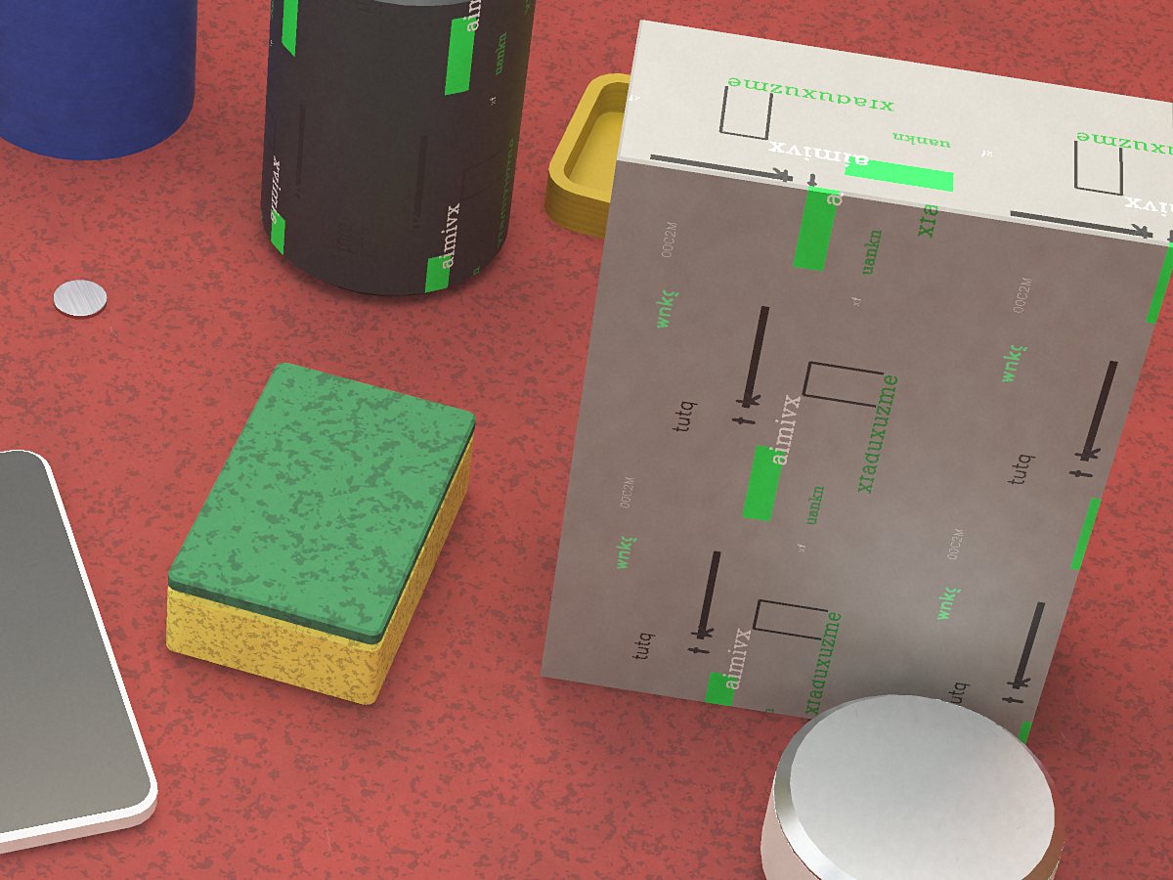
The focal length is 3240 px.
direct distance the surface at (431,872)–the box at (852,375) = 7 in.
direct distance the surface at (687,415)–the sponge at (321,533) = 5 in.
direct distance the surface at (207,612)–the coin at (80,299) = 7 in.
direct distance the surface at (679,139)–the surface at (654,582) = 6 in.
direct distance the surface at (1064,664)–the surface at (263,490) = 10 in.
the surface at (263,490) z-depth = 39 in.
